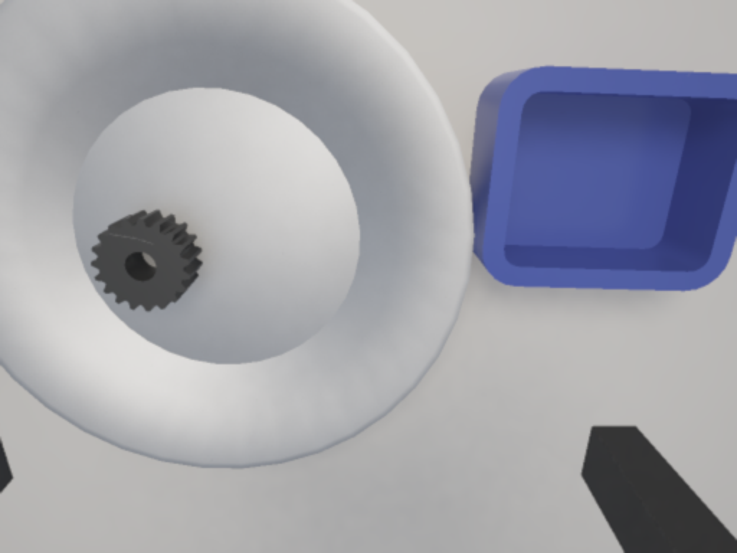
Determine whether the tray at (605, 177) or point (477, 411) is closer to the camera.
The tray at (605, 177) sits closer.
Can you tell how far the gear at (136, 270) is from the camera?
About 209 millimeters from the camera.
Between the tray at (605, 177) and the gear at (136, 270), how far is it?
About 199 millimeters.
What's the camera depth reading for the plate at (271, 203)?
Roughly 213 millimeters.
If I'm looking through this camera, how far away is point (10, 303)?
That's 213 millimeters.
